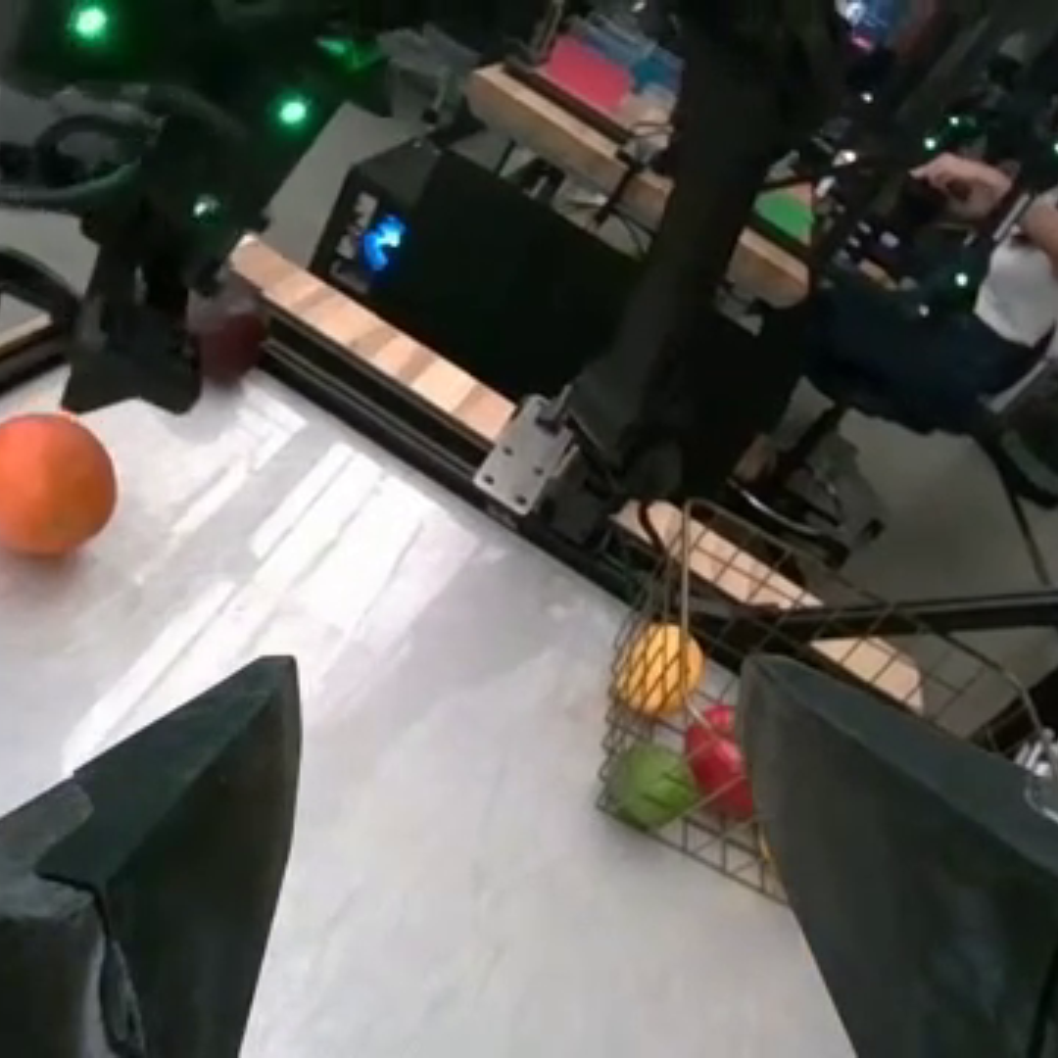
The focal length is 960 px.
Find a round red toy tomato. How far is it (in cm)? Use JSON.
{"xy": [712, 753], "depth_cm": 57.5}
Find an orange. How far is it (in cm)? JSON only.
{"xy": [42, 459], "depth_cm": 48.8}
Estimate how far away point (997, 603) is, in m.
0.646
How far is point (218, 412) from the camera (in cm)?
68.2
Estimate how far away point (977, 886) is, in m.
0.066
